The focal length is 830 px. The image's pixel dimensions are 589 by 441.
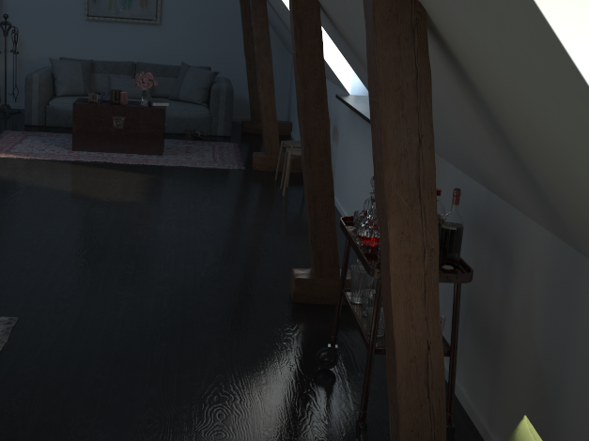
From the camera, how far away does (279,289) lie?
4.90m

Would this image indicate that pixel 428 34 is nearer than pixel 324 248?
Yes

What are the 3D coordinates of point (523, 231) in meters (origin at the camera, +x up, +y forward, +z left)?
(-0.04, 3.11, -0.84)

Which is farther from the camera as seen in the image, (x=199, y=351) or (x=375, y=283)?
(x=199, y=351)

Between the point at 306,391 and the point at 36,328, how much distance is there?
1.39 metres

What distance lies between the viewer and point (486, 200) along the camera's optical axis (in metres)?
3.50

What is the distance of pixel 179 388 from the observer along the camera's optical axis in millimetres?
3596

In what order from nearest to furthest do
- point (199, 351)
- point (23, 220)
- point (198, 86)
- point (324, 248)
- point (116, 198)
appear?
1. point (199, 351)
2. point (324, 248)
3. point (23, 220)
4. point (116, 198)
5. point (198, 86)

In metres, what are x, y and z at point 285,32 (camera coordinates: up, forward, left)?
(1.99, 8.73, 0.10)

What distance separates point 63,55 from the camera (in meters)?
10.6

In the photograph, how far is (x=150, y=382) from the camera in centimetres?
363

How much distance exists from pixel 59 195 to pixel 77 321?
8.57 feet

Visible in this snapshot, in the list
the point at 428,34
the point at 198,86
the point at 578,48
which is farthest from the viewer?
the point at 198,86

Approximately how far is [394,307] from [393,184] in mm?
378

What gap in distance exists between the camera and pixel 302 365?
393 centimetres

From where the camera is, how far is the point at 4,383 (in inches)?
138

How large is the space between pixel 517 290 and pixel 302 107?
5.66ft

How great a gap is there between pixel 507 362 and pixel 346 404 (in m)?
0.74

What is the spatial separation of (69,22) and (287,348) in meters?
7.74

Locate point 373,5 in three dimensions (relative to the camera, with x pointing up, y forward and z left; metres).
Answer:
(0.59, 2.25, -0.22)

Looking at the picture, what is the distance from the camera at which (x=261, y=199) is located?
700 centimetres

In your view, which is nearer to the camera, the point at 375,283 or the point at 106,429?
the point at 106,429

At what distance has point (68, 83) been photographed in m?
9.77
